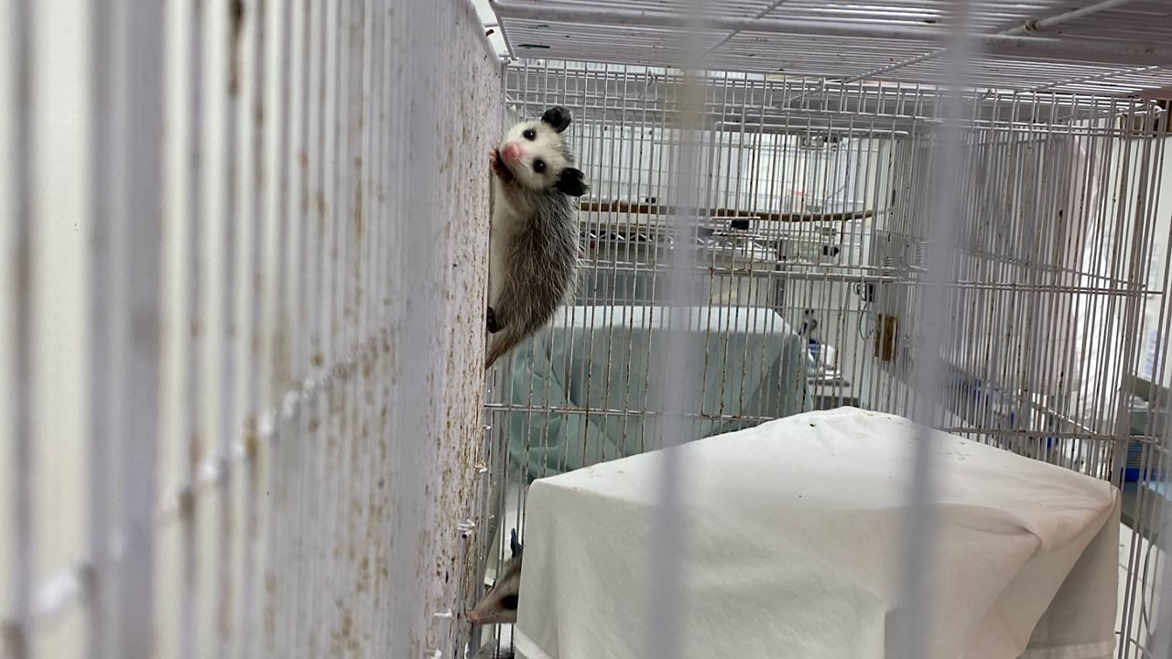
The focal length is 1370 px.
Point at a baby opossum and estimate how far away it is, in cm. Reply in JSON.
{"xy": [531, 229], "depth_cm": 91.2}
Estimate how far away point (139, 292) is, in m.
0.359
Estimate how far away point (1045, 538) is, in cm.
63.7
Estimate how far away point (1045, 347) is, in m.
0.966
